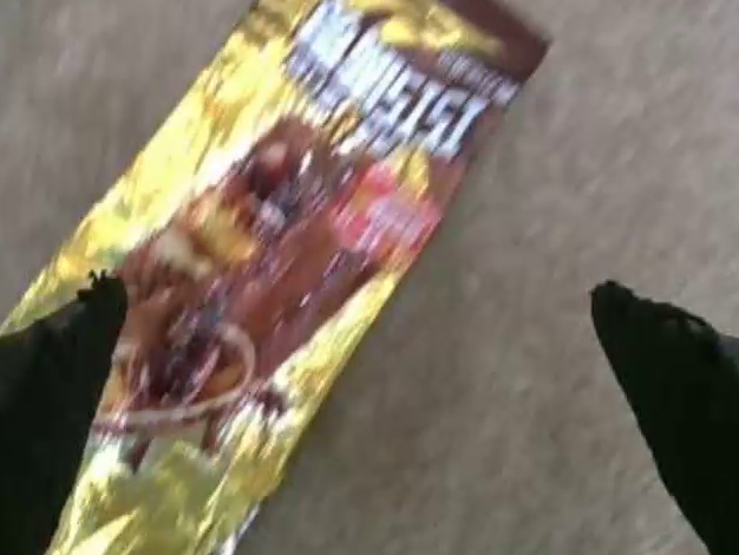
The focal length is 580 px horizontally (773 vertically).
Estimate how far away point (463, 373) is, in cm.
16.0
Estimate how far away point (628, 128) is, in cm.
17.5
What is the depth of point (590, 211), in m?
0.170
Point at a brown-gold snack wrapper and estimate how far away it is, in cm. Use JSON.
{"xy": [281, 201], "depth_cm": 15.5}
